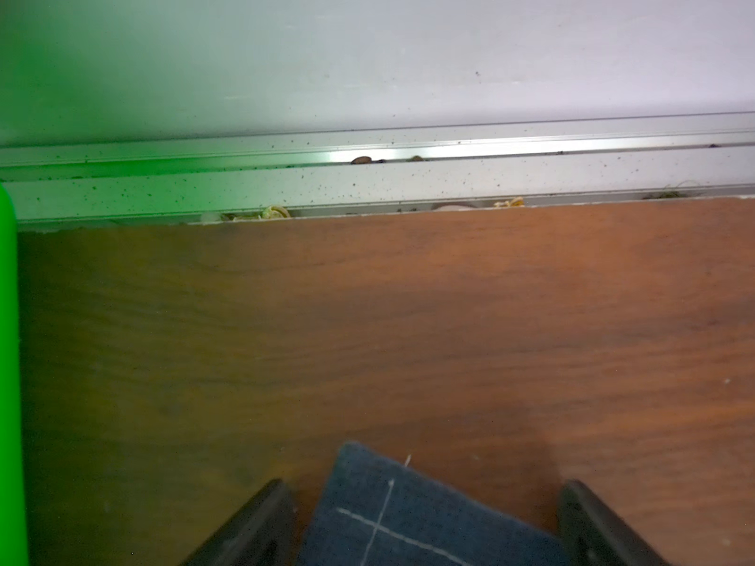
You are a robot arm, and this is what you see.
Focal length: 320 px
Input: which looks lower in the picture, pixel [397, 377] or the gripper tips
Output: the gripper tips
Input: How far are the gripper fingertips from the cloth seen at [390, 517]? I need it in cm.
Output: roughly 1.4cm
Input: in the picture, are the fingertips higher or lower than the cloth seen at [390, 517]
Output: higher
